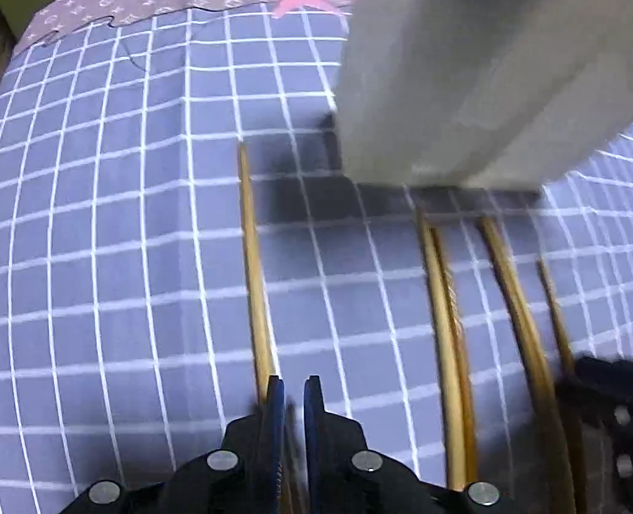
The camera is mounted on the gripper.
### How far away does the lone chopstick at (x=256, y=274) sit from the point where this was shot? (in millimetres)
around 163 mm

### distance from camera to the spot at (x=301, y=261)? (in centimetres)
around 16.8 cm

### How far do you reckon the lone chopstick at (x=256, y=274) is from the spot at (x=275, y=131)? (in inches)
around 3.1 in

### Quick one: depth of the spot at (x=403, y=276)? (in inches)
around 6.8 in

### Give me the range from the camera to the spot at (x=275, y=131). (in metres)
around 0.190 m

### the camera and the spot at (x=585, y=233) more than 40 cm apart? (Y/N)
N

